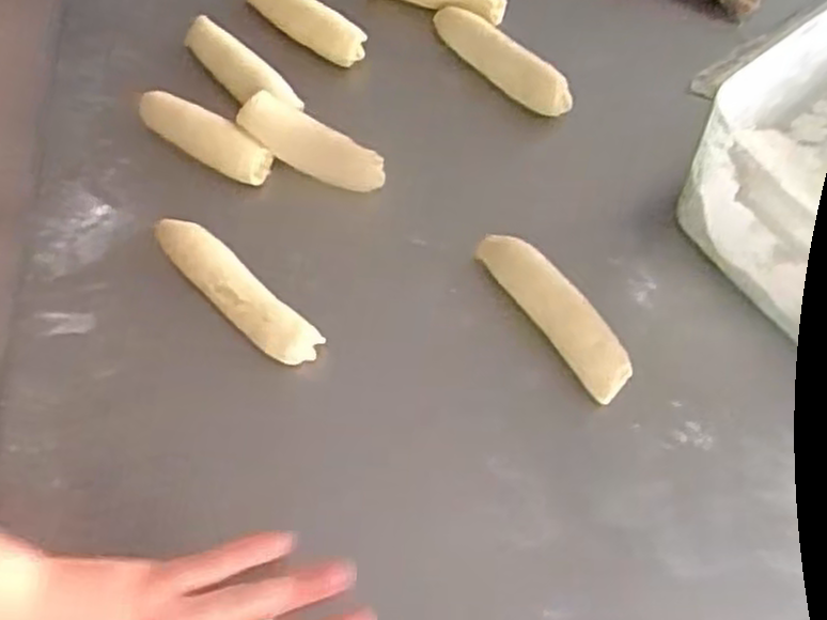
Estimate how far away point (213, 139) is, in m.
0.559
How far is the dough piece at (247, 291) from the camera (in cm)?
52.1
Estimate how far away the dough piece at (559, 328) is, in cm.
49.6
